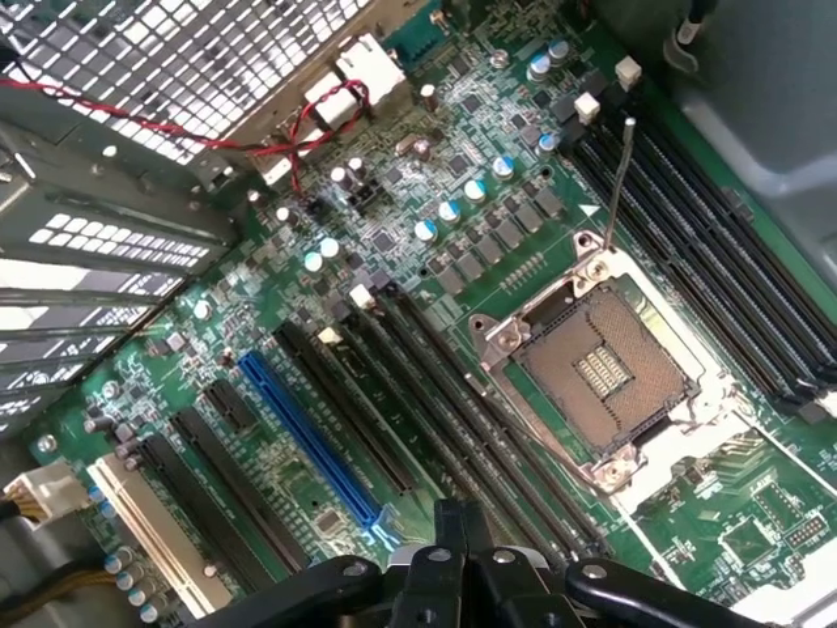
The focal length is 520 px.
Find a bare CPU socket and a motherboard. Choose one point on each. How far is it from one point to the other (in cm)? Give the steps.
Bare CPU socket: at (606, 370), depth ≈ 21.6 cm
Motherboard: at (432, 262), depth ≈ 22.3 cm
Gap across the image ≈ 8.7 cm
Depth gap = 22.3 - 21.6 = 0.7 cm
Distance = sqrt(gap across the image^2 + depth gap^2) = sqrt(8.7^2 + 0.7^2) = 8.7 cm
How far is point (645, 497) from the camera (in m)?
0.202
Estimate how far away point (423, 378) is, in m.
0.223
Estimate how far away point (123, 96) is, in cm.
14.6
